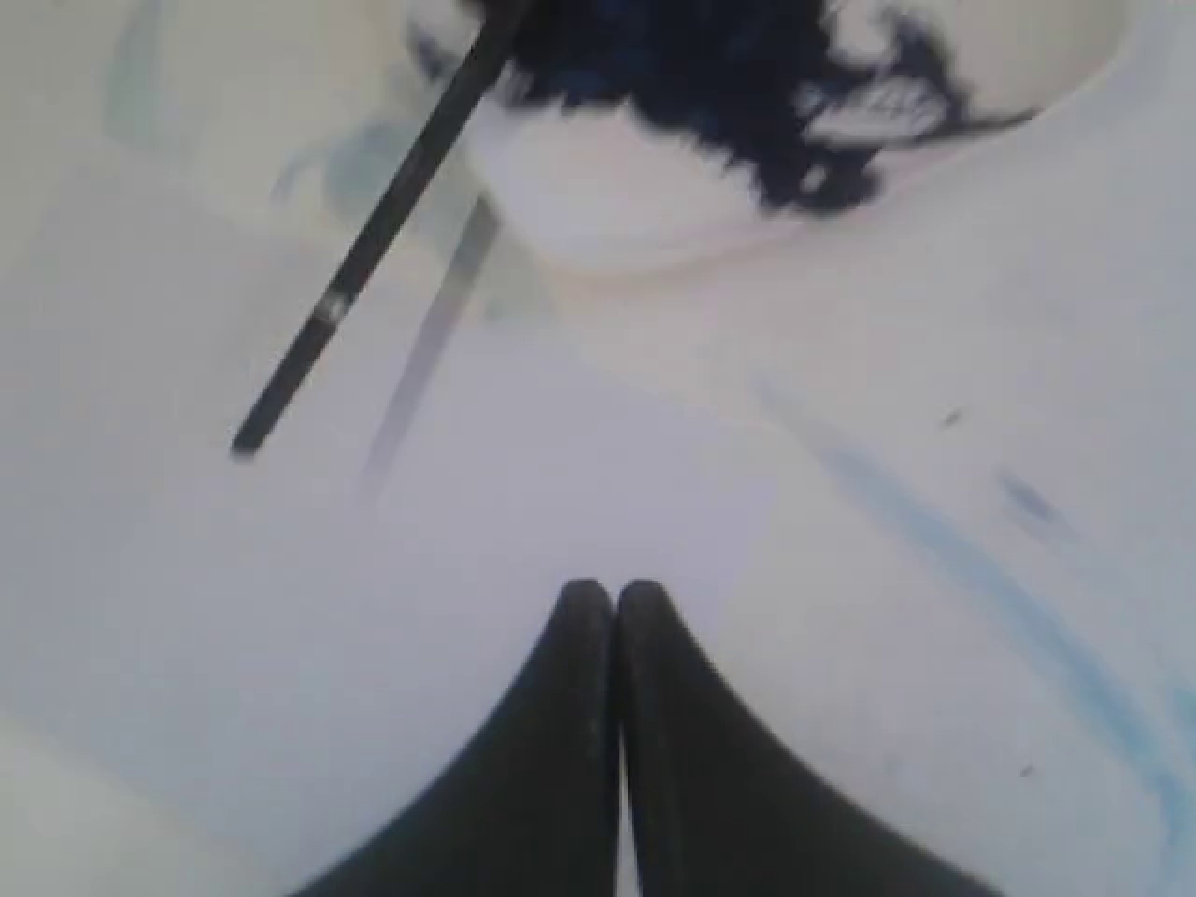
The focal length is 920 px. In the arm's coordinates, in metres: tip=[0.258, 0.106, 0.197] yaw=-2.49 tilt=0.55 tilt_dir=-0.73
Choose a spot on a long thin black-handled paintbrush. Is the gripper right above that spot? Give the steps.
Long thin black-handled paintbrush: at (483, 64)
Going straight down, the gripper lands at: (650, 613)
Offset right in the picture ≈ -0.064 m
Offset up in the picture ≈ 0.198 m
Picture right, in the arm's axes = (cos(yaw), sin(yaw)) = (cos(-2.49), sin(-2.49)) = (-0.795, -0.606)
Picture up, in the arm's axes = (-sin(yaw), cos(yaw)) = (0.606, -0.795)
Move = offset right · picture right + offset up · picture up = -0.064 · (-0.795, -0.606) + 0.198 · (0.606, -0.795) = (0.171, -0.119) m
Goal = tip + move = (0.258, 0.106) + (0.171, -0.119) = (0.429, -0.013) m
Distance to move = √(0.171² + (-0.119)²) = 0.208 m
Lined up (within 0.02 m)? 0.208 ≥ 0.02, so no
